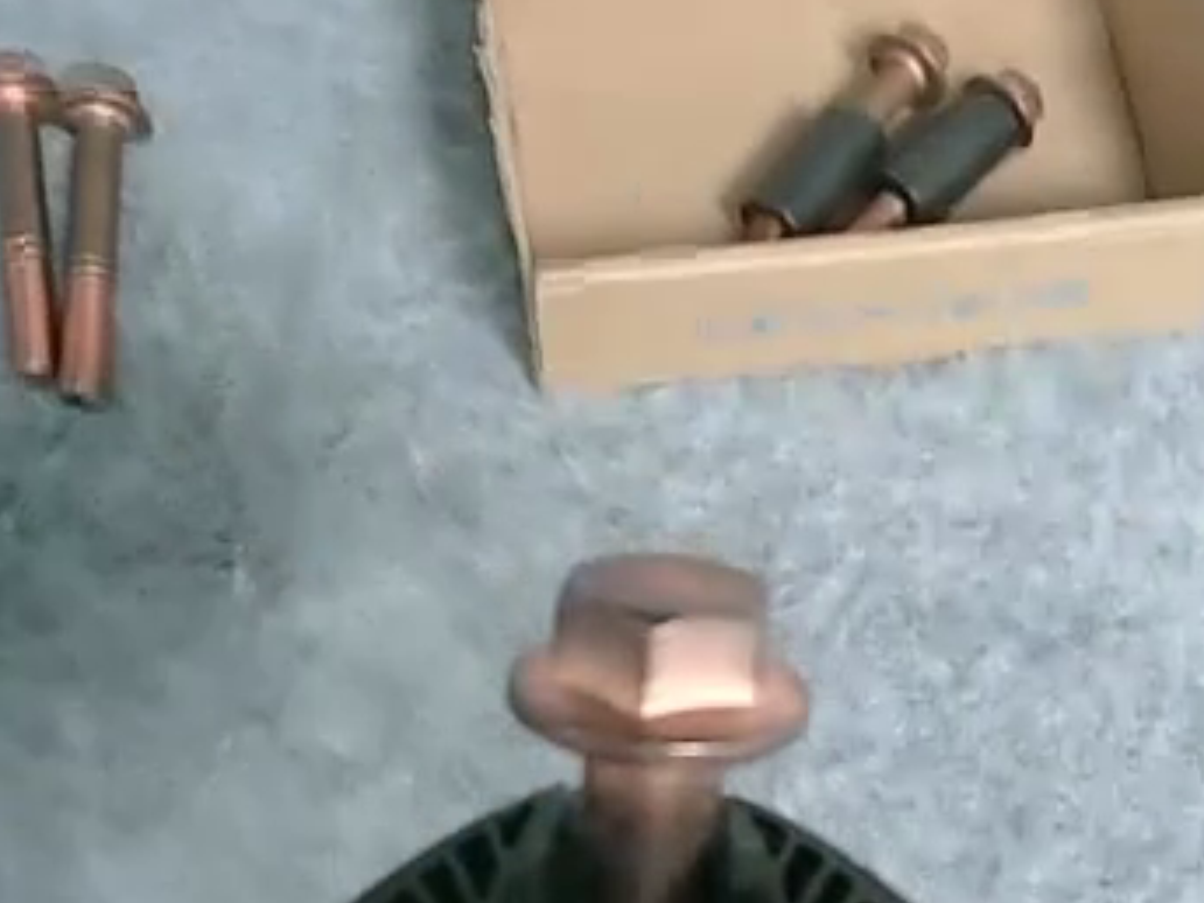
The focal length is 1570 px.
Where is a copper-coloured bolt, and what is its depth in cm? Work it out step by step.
Location: (8, 92)
Edges: (10, 50), (10, 369)
Size in pixels = 369 - 50 = 319 px
Real size: about 7.1 cm
Depth = focal length * real size / size in pixels = 1570 * 7.1 / 319 = 34.9 cm
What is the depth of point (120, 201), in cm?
34.1
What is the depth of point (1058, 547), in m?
0.34
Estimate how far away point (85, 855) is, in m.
0.30
